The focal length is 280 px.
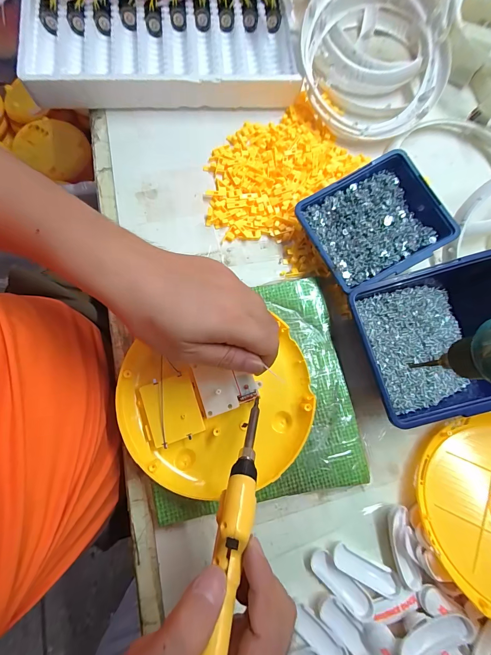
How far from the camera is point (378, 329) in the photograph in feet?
0.98

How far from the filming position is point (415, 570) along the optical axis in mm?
277

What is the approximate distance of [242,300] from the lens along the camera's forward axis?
0.732 ft

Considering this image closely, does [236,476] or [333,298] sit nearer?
[236,476]

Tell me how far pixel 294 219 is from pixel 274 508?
32.7 cm

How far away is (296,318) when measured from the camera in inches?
12.68

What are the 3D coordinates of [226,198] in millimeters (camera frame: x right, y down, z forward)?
(-24, -162, 356)

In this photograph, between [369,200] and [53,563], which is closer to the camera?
[53,563]

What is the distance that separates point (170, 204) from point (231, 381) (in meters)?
0.24

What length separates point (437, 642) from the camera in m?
0.25

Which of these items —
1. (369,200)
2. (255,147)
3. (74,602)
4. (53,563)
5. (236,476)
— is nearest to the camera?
(236,476)

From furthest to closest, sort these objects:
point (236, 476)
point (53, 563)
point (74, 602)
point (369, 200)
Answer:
point (74, 602)
point (369, 200)
point (53, 563)
point (236, 476)

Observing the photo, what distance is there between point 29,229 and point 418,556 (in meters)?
0.44

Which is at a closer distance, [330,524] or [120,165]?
[330,524]

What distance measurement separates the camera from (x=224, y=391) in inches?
10.51

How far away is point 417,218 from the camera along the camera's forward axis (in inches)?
12.87

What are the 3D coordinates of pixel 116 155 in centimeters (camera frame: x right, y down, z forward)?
(-16.4, -22.0, 36.2)

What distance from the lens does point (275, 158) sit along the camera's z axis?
14.40 inches

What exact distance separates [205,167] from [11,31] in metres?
0.79

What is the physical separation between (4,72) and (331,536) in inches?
50.33

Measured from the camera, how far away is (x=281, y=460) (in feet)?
0.88

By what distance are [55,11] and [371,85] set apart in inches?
16.86

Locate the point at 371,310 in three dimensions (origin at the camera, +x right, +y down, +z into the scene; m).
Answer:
(0.133, -0.018, 0.301)
